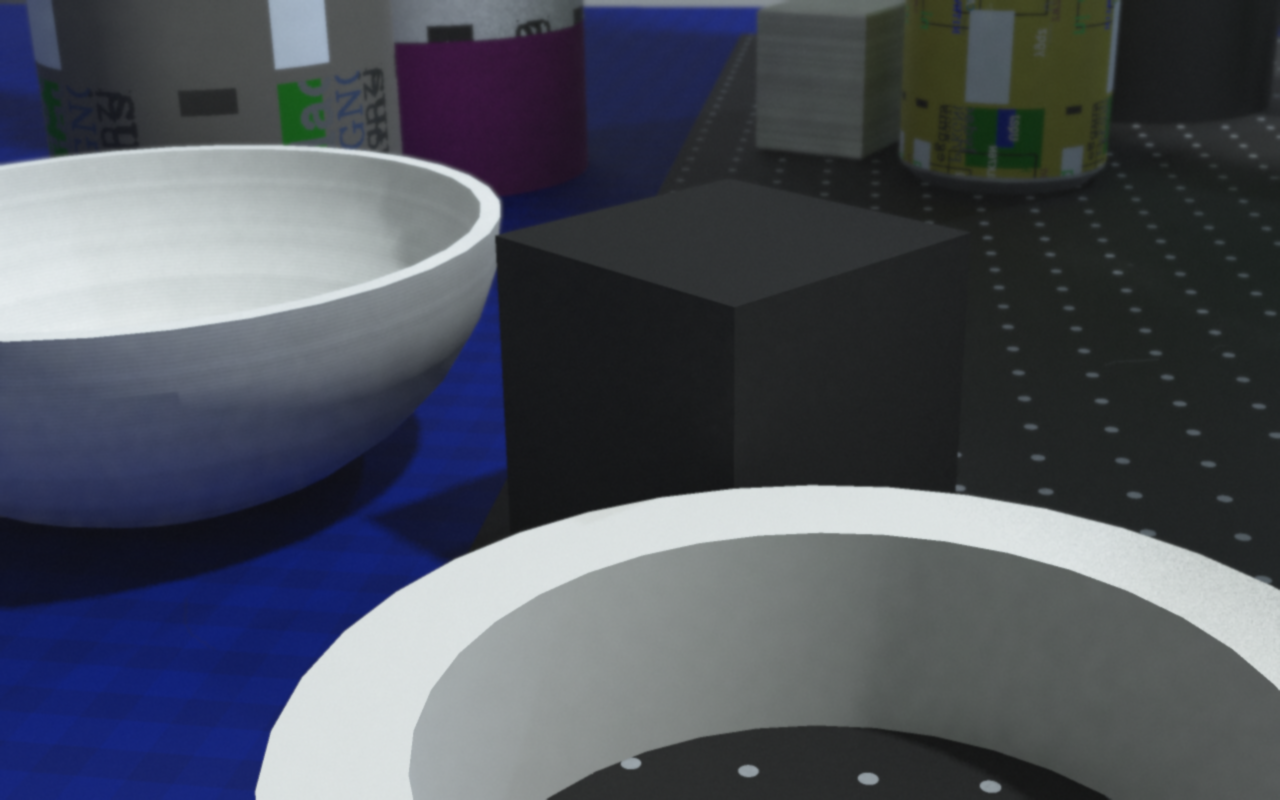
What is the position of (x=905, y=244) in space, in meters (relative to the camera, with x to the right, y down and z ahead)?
(0.034, -0.020, 0.204)

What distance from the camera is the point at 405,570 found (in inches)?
8.65

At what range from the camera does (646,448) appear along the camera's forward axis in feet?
0.655

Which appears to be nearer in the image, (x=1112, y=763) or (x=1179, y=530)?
(x=1112, y=763)

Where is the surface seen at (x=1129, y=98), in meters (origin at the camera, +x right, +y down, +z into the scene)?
(0.146, -0.090, 0.480)

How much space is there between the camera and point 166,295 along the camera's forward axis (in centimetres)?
28.8

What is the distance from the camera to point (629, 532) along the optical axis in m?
0.173

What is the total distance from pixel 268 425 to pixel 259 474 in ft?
0.038

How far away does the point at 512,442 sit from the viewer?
22.1 cm

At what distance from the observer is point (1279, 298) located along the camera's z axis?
12.71 inches

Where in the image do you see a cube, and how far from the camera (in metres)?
[727, 350], 0.184 metres

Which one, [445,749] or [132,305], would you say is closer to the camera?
[445,749]

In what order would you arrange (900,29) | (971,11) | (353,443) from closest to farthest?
(353,443) < (971,11) < (900,29)

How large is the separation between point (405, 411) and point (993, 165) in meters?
0.215

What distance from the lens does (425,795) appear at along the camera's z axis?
0.143m

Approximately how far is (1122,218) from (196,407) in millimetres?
252

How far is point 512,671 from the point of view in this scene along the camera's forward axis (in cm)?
16.0

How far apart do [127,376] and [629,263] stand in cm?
6.2
